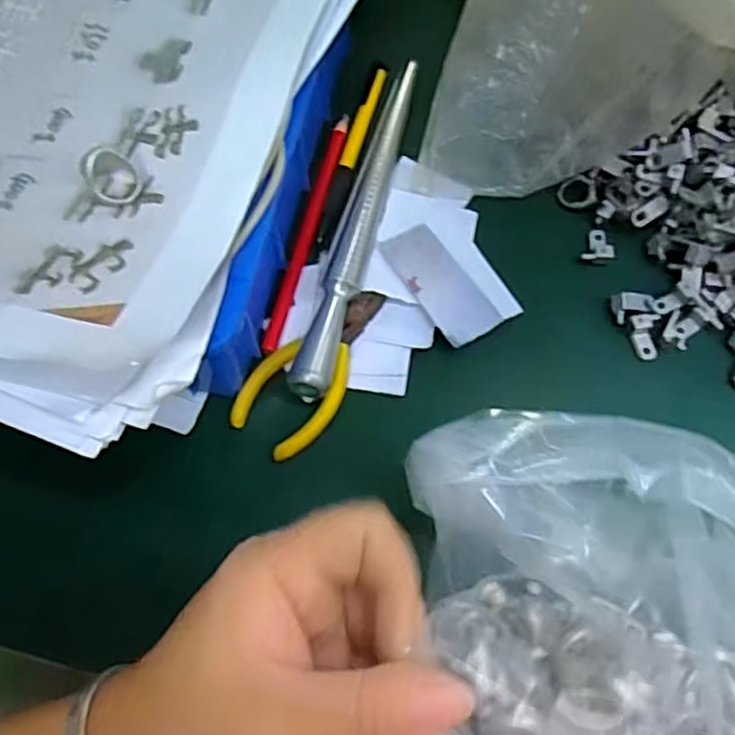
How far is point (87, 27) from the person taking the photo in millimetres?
330

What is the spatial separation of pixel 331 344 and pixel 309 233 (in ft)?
0.259

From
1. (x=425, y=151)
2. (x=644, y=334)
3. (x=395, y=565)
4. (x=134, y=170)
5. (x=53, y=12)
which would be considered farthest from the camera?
(x=425, y=151)

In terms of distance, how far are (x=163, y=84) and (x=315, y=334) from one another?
0.136 m

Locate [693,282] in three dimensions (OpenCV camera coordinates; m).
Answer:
(0.181, -0.047, 0.386)

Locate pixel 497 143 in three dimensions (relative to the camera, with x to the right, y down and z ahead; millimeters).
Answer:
(78, -135, 417)

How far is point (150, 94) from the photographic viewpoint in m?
0.316

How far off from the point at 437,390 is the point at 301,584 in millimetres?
185

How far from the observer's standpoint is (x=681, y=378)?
0.375 meters

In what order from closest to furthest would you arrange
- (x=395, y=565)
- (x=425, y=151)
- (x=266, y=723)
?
(x=266, y=723) < (x=395, y=565) < (x=425, y=151)

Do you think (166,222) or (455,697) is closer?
(455,697)

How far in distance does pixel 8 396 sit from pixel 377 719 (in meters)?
0.181

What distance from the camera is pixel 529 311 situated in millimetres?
388

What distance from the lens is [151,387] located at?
10.45 inches

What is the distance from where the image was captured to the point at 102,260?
27.1cm

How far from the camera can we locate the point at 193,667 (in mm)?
192

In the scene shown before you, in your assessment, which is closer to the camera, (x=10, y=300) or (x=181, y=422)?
(x=10, y=300)

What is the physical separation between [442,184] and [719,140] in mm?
153

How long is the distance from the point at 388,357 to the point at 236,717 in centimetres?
21.6

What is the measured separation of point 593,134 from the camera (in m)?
0.405

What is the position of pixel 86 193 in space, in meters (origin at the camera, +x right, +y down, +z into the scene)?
(-0.117, -0.073, 0.290)

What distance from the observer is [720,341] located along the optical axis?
37.8cm

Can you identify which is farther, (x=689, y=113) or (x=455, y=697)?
(x=689, y=113)
